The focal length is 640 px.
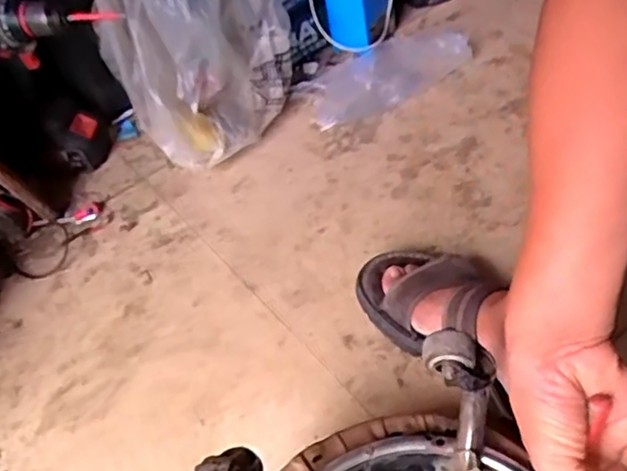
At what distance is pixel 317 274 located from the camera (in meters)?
0.791

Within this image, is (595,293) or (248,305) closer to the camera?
(595,293)

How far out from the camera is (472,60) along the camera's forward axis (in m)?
0.996

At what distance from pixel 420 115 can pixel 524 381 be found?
0.609m

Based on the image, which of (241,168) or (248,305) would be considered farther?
(241,168)

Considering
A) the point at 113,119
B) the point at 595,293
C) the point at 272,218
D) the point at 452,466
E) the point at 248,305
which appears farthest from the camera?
the point at 113,119

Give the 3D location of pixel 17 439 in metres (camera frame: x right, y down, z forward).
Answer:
(-0.305, 0.214, 0.726)

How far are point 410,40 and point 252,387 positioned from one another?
2.053 feet

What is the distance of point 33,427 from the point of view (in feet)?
2.401

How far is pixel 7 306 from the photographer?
84.4 centimetres

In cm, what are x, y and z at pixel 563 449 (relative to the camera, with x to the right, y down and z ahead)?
(15.4, 13.2, 37.6)

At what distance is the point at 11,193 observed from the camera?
876mm

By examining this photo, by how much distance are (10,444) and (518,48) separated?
89.0 centimetres

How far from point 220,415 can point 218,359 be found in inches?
2.58

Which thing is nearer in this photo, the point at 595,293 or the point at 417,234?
the point at 595,293

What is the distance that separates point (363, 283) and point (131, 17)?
1.343ft

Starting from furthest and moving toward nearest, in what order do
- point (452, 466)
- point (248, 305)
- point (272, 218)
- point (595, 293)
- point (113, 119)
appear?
point (113, 119), point (272, 218), point (248, 305), point (452, 466), point (595, 293)

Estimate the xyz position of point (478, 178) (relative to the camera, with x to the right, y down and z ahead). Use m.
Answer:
(0.223, -0.077, 0.849)

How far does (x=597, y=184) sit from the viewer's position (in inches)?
13.65

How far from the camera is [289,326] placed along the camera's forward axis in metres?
0.755

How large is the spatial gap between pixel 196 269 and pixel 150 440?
215mm

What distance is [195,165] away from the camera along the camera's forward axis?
0.922 meters

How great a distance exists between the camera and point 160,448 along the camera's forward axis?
0.688 metres
